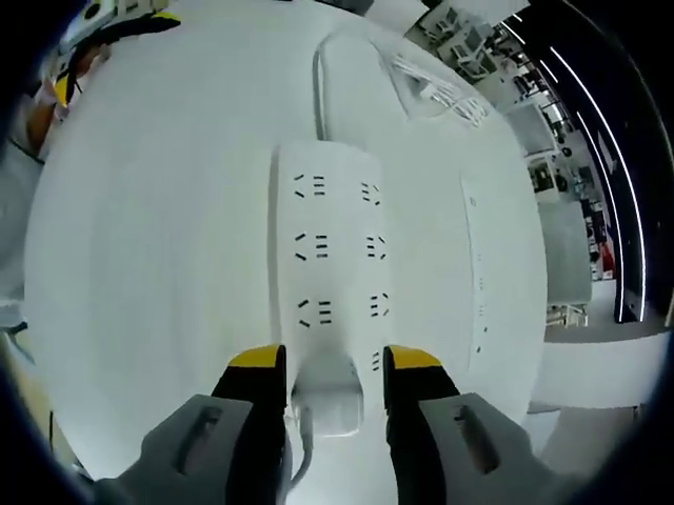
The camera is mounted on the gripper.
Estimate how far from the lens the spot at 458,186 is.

~0.279 m

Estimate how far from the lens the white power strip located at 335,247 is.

~0.149 m

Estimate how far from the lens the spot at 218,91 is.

~0.153 m

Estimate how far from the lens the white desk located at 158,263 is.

~0.122 m

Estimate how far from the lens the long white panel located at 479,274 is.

~0.273 m

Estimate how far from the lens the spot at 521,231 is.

~0.396 m

